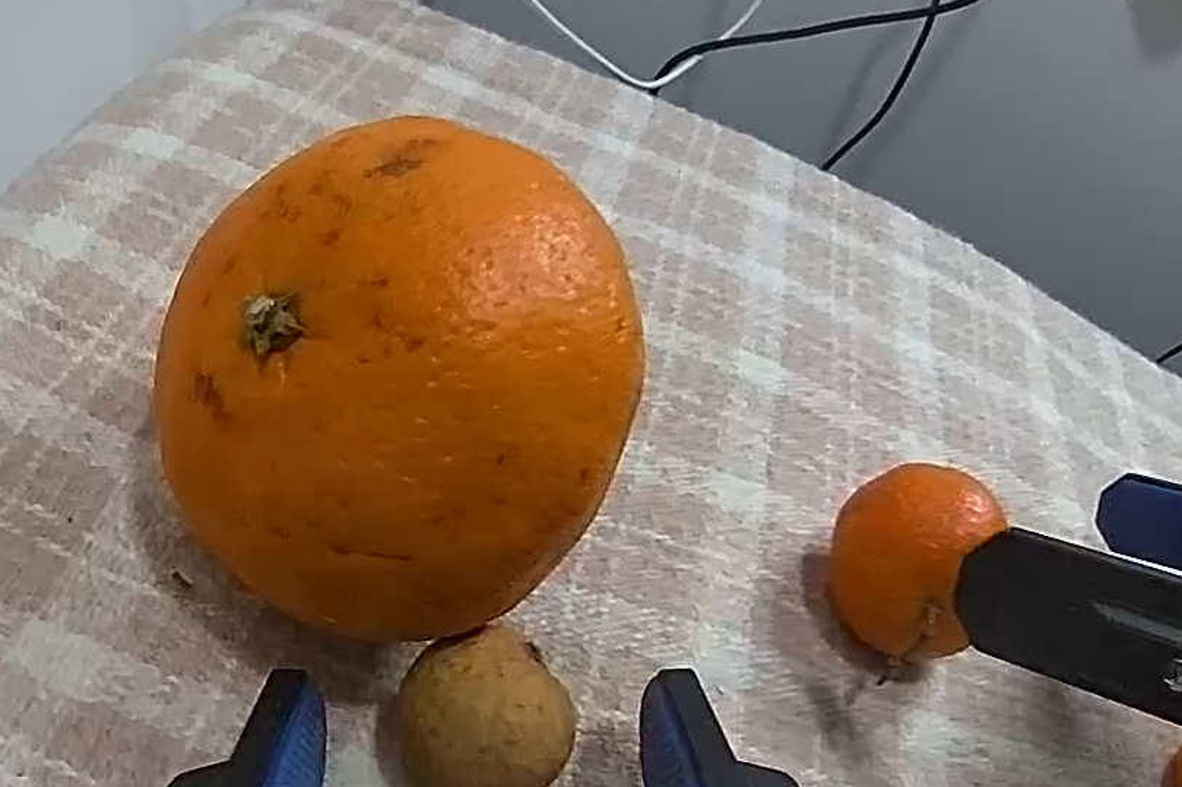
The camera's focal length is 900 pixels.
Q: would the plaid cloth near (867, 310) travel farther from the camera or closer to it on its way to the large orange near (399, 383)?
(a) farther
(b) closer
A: b
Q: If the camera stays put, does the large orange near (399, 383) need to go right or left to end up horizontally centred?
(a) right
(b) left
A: a
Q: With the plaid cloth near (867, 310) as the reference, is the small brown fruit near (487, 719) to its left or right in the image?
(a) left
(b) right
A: a
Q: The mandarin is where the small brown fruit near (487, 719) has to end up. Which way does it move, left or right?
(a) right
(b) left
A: a
